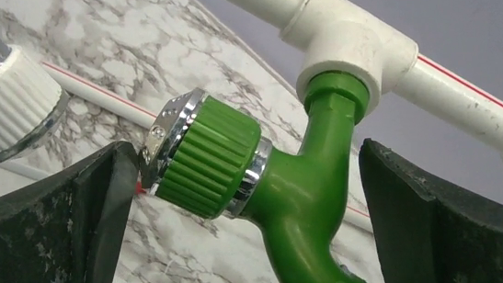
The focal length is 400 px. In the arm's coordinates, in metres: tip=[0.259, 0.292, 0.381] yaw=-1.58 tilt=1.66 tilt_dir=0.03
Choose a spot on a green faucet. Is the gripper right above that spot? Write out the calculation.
Green faucet: pixel (302, 188)
Spot straight below the gripper: below the image
Gap right in the image ≈ 0.015 m
Gap up in the image ≈ -0.020 m, after correcting for the viewing angle (in raw pixels, the point is above the landing spot)
Image right, in the arm's axes = (cos(yaw), sin(yaw)) = (cos(-1.58), sin(-1.58)) = (-0.009, -1.000)
Image up, in the arm's axes = (-sin(yaw), cos(yaw)) = (1.000, -0.009)
Move = gap right × image right + gap up × image up = 0.015 × (-0.009, -1.000) + (-0.020) × (1.000, -0.009) = (-0.020, -0.015) m
Goal = tip + move = (0.259, 0.292) + (-0.020, -0.015) = (0.239, 0.277) m
Distance to move = √((-0.020)² + (-0.015)²) = 0.025 m
Lined up (within 0.02 m)? 0.025 ≥ 0.02, so no
